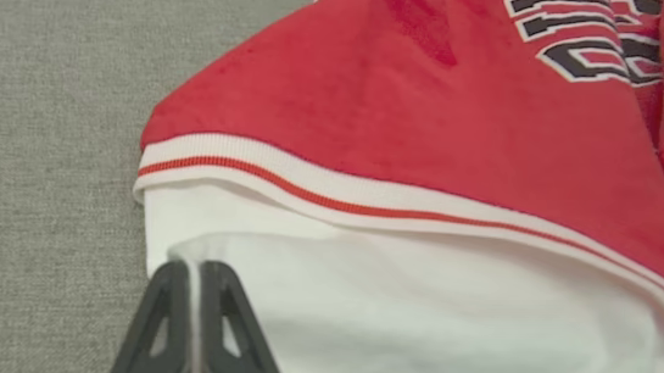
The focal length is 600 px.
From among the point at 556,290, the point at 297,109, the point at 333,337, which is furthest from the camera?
the point at 297,109

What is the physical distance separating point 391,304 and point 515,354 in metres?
0.03

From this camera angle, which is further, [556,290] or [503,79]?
[503,79]

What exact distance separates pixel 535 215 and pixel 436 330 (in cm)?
5.3

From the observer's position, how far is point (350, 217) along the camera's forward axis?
16.7 cm

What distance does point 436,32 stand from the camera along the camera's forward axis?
238 millimetres

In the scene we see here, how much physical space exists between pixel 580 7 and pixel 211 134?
0.520 ft

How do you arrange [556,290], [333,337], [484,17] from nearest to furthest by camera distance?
[333,337] < [556,290] < [484,17]

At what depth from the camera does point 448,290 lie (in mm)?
156

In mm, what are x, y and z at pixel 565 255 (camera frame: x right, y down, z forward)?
(57, 18, 167)

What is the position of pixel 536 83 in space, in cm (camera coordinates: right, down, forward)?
(6.6, -3.4, 22.6)

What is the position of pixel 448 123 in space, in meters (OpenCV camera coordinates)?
(0.035, -0.019, 0.206)

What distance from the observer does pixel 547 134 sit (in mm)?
207

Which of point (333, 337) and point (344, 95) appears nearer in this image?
point (333, 337)

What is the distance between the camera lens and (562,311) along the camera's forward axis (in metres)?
0.16

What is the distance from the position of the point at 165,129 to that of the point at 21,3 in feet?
0.43

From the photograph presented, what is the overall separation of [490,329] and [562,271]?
0.112ft

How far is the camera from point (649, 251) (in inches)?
7.00

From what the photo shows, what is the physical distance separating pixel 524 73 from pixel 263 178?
0.358 ft

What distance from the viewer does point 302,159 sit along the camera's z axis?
177 mm

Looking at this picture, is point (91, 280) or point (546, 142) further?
point (546, 142)

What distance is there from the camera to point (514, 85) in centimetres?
22.6

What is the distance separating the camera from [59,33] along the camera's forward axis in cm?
23.1
